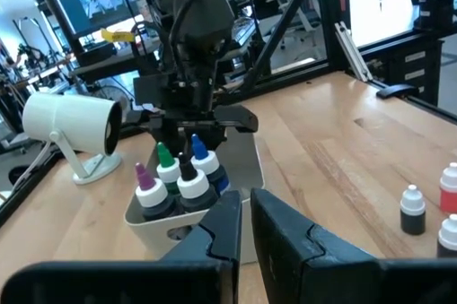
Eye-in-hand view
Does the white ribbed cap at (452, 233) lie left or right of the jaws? right
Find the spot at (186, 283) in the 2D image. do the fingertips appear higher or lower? higher
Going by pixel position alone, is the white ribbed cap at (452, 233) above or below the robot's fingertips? below
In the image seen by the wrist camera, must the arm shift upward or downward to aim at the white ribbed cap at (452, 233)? down
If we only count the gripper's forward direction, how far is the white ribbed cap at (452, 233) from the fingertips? around 7.7 centimetres
